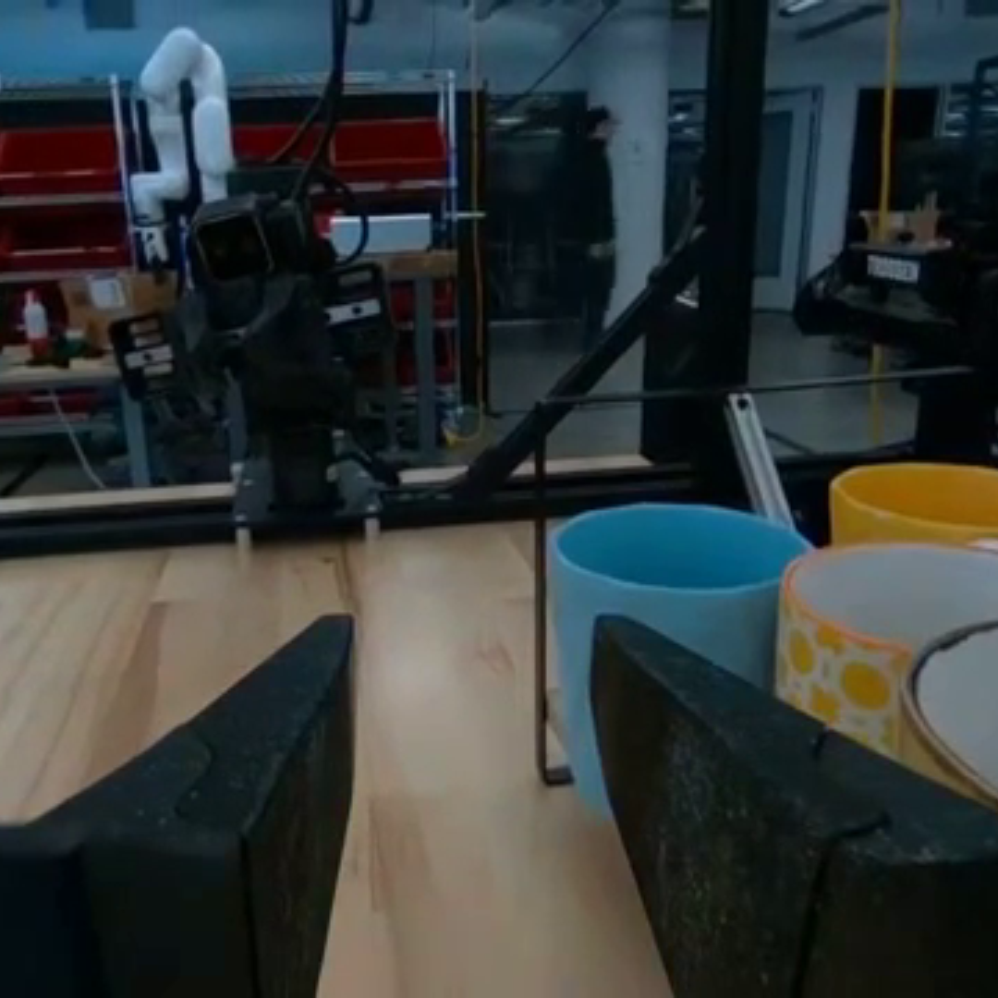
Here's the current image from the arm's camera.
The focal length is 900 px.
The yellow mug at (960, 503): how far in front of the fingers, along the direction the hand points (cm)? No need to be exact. 26
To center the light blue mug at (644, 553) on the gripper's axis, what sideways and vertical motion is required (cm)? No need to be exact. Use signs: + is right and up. (8, -8)
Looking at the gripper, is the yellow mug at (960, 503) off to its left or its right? right
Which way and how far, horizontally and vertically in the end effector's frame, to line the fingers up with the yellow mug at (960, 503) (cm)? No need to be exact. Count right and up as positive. (22, -7)
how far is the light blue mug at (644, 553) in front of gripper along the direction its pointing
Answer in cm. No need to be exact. 22
